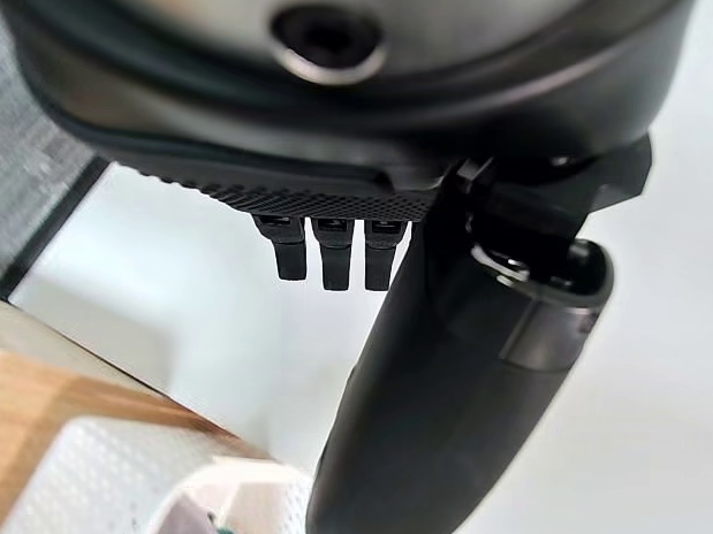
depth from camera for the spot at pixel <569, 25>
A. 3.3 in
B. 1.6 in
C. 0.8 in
B
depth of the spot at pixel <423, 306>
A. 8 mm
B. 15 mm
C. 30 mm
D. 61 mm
D
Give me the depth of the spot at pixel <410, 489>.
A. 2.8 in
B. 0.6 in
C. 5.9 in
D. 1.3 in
A
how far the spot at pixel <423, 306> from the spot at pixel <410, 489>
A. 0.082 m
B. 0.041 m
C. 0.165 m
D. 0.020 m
B
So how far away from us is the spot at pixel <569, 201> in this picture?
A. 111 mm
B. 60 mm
B
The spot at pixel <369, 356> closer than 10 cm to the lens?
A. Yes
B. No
A
